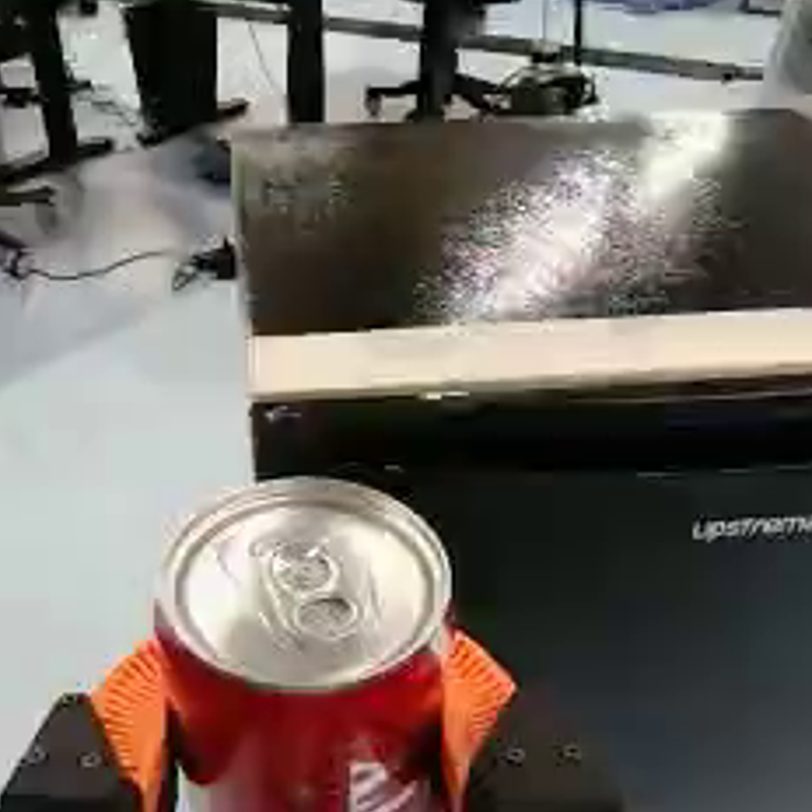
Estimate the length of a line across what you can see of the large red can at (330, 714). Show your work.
Real span: about 4.9 cm
Opposite edges: (176, 714), (439, 714)
Span in the image = 439 - 176 = 263 px
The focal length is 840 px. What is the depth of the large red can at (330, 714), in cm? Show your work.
Depth = focal length * real span / span in the image = 840 * 4.9 / 263 = 15.7 cm
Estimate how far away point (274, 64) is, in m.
4.139
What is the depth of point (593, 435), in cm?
37.5
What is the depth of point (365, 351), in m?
0.387
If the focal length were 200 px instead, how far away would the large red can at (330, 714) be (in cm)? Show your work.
Depth = focal length * real span / span in the image = 200 * 4.9 / 263 = 3.7 cm
